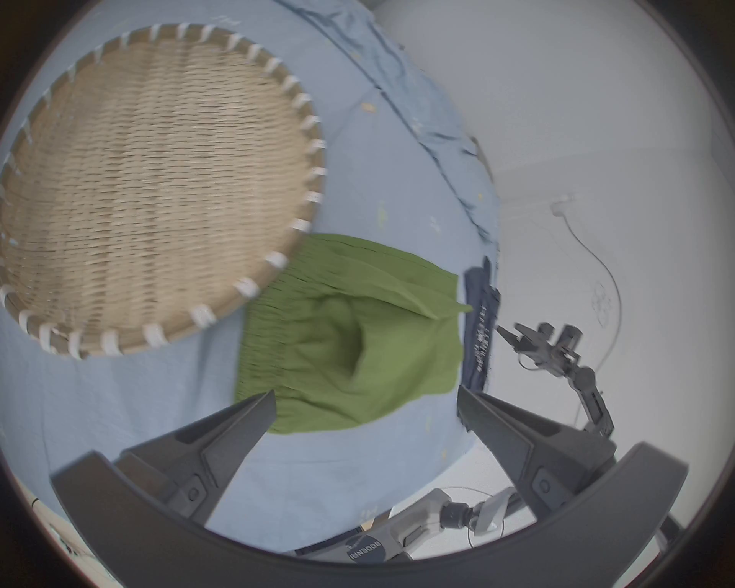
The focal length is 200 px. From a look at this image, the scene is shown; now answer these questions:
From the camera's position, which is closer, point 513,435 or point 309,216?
point 513,435

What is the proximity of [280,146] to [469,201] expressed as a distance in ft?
2.21

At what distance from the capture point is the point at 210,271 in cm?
13.5

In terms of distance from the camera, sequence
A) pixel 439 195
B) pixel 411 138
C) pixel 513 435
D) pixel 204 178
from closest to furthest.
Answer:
pixel 513 435, pixel 204 178, pixel 411 138, pixel 439 195

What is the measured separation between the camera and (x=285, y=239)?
135 mm

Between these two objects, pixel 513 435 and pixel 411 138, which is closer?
pixel 513 435

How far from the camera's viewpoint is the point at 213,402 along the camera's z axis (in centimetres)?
13.7

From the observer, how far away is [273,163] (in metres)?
0.15

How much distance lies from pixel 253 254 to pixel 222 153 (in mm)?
113

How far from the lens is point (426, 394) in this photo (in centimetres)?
36.4

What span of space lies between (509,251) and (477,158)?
60.9 cm

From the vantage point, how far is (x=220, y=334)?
14.8cm

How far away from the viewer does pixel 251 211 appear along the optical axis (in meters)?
0.16

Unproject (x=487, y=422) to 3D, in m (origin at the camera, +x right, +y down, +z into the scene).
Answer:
(0.049, 0.053, 0.065)

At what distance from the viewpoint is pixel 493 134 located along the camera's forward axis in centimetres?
105.1

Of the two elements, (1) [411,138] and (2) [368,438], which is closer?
(2) [368,438]

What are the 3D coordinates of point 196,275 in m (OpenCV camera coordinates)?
(-0.135, -0.015, 0.128)

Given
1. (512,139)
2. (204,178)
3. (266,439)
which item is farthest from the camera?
(512,139)

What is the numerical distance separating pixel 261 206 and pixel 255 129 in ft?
0.28

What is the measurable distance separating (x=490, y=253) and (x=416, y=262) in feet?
2.50

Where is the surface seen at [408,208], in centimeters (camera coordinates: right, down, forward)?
(8.1, -16.9, 36.9)

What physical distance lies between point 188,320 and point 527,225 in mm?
1461

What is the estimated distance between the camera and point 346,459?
0.769 ft
